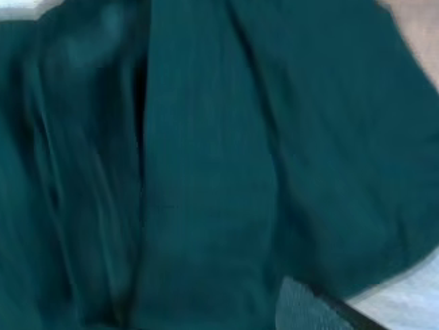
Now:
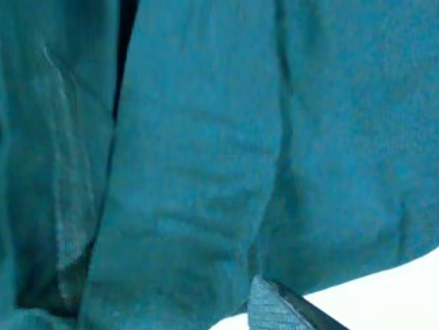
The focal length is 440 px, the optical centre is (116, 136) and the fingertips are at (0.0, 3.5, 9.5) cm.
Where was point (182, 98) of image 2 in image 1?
[191, 156]
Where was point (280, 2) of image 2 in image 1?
[256, 71]
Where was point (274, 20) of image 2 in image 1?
[255, 86]
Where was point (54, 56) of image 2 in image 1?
[90, 138]
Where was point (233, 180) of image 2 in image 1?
[241, 214]
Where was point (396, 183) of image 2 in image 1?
[386, 199]
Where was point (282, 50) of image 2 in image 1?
[266, 107]
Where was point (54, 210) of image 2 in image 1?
[104, 255]
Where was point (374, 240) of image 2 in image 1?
[380, 250]
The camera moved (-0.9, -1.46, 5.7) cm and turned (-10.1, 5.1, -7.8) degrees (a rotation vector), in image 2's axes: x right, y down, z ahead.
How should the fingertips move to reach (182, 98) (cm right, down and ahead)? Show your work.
Match in image 1: (191, 156)
Lens distortion: small
Without the rotation = (191, 156) rotated by (10.1, -5.1, 7.8) degrees = (153, 86)
Shift in x = 153 - 182 = -29 px
Pixels from centre = 153 - 116 = 37 px
Depth = (focal length * move right - pixels from centre * move ahead) / shift = (440 * (-0.9) - 37 * 5.7) / (-29) = (-396 - 210.9) / (-29) = -606.9 / (-29) = 20.9 cm
Right of the camera = (x - centre x) * depth / focal length = (182 - 116) * 20.9 / 440 = 3.1 cm
Down from the camera = (y - centre y) * depth / focal length = (98 - 136) * 20.9 / 440 = -1.8 cm
Offset = (right, down, depth) - fingertips = (3.1, -1.8, 20.9) - (0.0, 3.5, 9.5) = (3.1, -5.3, 11.4) cm
Would the fingertips close on that exact spot? no
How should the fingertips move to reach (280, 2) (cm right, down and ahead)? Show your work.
Match in image 1: (256, 71)
Lens distortion: small
Without the rotation = (256, 71) rotated by (10.1, -5.1, 7.8) degrees = (231, 9)
Shift in x = 231 - 280 = -49 px
Pixels from centre = 231 - 116 = 115 px
Depth = (focal length * move right - pixels from centre * move ahead) / shift = (440 * (-0.9) - 115 * 5.7) / (-49) = (-396 - 655.5) / (-49) = -1051.5 / (-49) = 21.5 cm
Right of the camera = (x - centre x) * depth / focal length = (280 - 116) * 21.5 / 440 = 8.0 cm
Down from the camera = (y - centre y) * depth / focal length = (2 - 136) * 21.5 / 440 = -6.5 cm
Offset = (right, down, depth) - fingertips = (8.0, -6.5, 21.5) - (0.0, 3.5, 9.5) = (8.0, -10.0, 12.0) cm
Would the fingertips close on that exact spot? no
